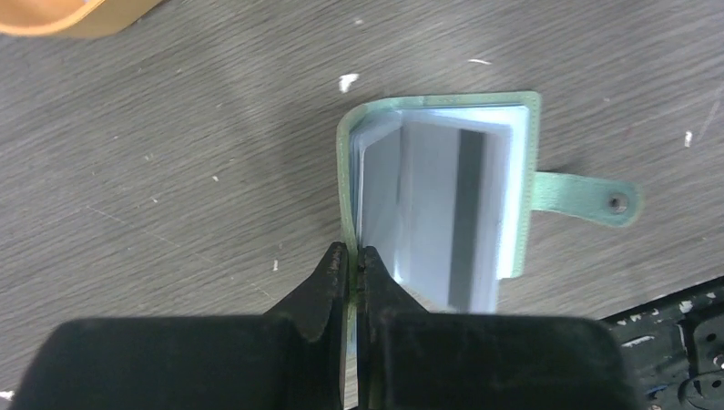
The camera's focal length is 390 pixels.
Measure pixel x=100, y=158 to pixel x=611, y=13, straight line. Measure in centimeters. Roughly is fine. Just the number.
26
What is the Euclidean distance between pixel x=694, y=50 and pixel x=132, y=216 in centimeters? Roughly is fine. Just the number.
30
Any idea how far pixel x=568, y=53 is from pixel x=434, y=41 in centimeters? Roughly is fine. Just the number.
7
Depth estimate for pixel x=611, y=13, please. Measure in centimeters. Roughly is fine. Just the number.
19
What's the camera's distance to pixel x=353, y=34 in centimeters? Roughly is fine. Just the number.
18
